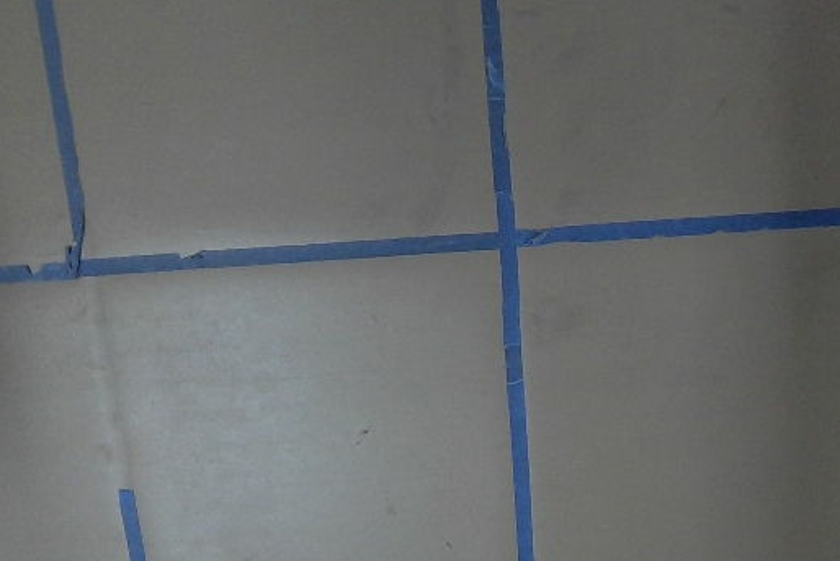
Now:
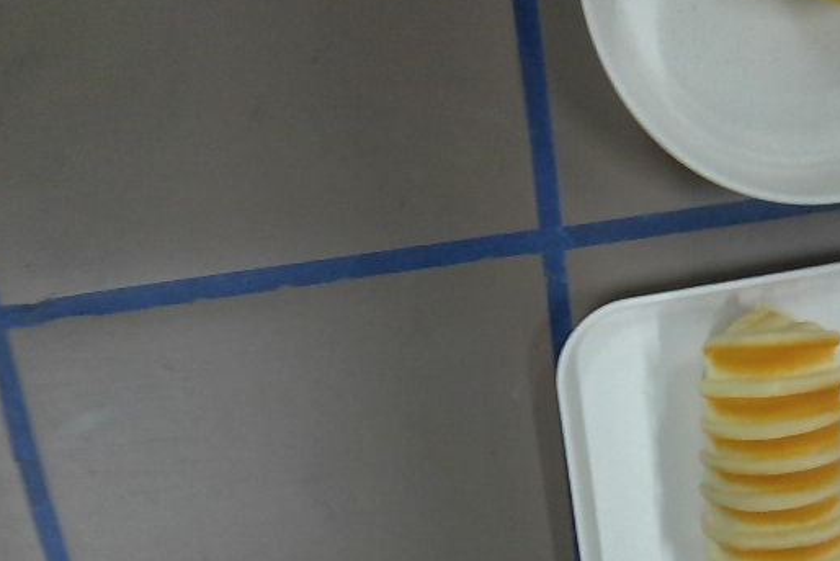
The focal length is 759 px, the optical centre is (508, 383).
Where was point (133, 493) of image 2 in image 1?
[580, 378]
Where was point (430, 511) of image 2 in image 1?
[795, 414]
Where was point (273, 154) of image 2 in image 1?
[730, 134]
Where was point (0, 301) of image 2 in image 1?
[518, 226]
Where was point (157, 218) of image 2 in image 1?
[640, 174]
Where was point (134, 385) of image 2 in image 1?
[598, 296]
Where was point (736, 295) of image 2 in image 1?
out of view
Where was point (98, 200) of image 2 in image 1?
[601, 158]
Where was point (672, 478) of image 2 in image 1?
out of view
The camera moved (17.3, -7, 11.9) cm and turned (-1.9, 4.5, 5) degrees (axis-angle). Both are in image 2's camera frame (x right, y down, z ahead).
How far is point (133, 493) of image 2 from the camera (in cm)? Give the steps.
In image 1: (580, 378)
Lens distortion: small
Without the rotation = (580, 378) rotated by (1.9, -4.5, -5) degrees = (518, 349)
Parallax in x = 518 - 133 = 385 px
Pixels from centre = 518 - 508 = 10 px
Depth = (focal length × move right - pixels from centre × move ahead) / parallax = (759 × 17.3 - 10 × 11.9) / 385 = (13130.7 - 119) / 385 = 13011.7 / 385 = 33.8 cm
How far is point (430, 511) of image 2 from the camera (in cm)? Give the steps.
In image 1: (795, 414)
Lens distortion: small
Without the rotation = (795, 414) rotated by (1.9, -4.5, -5) degrees = (729, 366)
Parallax in x = 729 - 430 = 299 px
Pixels from centre = 729 - 508 = 221 px
Depth = (focal length × move right - pixels from centre × move ahead) / parallax = (759 × 17.3 - 221 × 11.9) / 299 = (13130.7 - 2629.9) / 299 = 10500.8 / 299 = 35.1 cm
